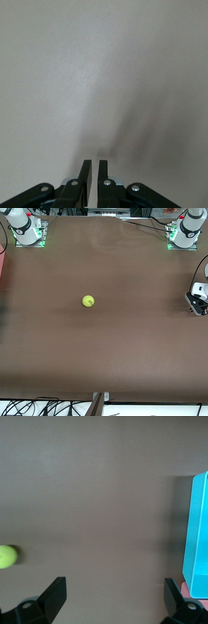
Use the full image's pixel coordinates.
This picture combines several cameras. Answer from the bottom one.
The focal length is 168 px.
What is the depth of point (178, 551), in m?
0.50
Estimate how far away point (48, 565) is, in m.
0.52
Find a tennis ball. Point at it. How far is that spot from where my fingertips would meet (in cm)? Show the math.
Where the fingertips would meet: at (116, 581), depth ≈ 16.4 cm
Tennis ball: at (2, 556), depth ≈ 46.8 cm
Ahead = object depth - fingertip depth = 46.8 - 16.4 = 30.4 cm
Right of the fingertips ≈ -34.2 cm
Down from the fingertips ≈ 4.3 cm
Total distance = √(ahead² + right² + down²) = √(30.4² + (-34.2)² + 4.3²) = 46.0 cm
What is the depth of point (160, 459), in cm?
44.3
